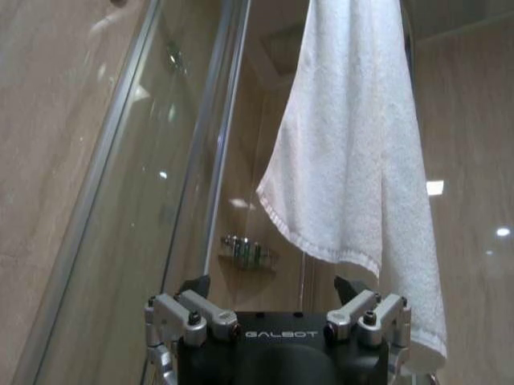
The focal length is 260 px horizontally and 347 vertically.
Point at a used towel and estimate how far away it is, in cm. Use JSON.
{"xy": [356, 196], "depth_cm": 41.2}
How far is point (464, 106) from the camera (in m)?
1.202
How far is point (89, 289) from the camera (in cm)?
71.1
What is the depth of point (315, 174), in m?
0.513
